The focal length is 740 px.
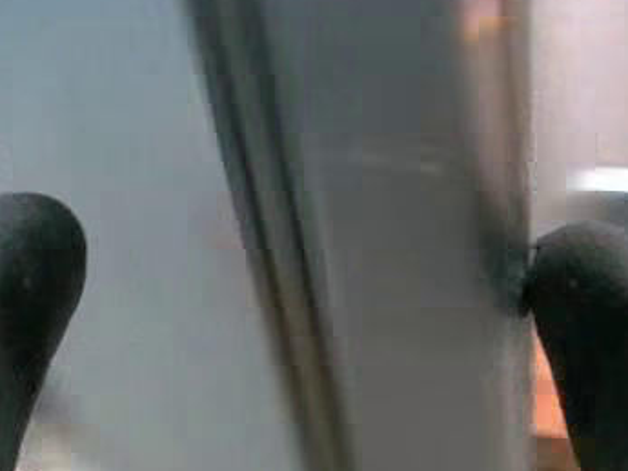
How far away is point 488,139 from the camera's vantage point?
9.8 cm

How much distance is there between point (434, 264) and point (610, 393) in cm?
2.8

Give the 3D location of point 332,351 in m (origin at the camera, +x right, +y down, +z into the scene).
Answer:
(0.002, 0.017, 0.107)

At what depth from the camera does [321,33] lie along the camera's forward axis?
0.088 meters

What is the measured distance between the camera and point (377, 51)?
0.293 ft

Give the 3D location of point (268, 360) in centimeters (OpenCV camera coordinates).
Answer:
(-0.7, 1.9, 11.3)

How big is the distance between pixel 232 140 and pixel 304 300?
25 mm

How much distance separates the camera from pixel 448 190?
0.099m

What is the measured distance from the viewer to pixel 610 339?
0.084 meters

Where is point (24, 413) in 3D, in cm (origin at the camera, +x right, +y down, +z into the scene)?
(-3.3, 2.1, 8.2)

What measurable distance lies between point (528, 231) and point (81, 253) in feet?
0.207

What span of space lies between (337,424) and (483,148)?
1.85 inches

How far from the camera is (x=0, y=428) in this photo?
7.3 cm

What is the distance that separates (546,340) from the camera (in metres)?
0.097

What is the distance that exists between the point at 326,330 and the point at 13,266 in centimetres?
4.6

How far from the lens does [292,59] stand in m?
0.088

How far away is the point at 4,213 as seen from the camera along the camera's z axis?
0.086 m
